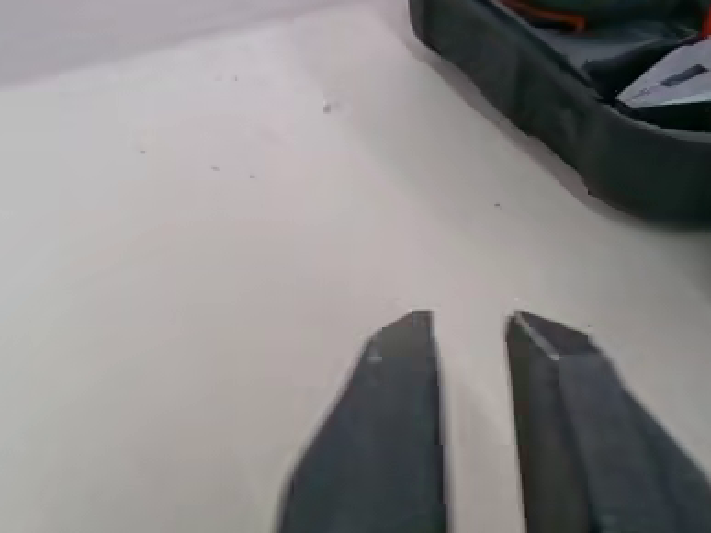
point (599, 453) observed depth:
7 cm
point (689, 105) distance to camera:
17 cm
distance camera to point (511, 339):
10 cm
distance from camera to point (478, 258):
17 cm
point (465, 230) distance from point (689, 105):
6 cm
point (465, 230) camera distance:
18 cm
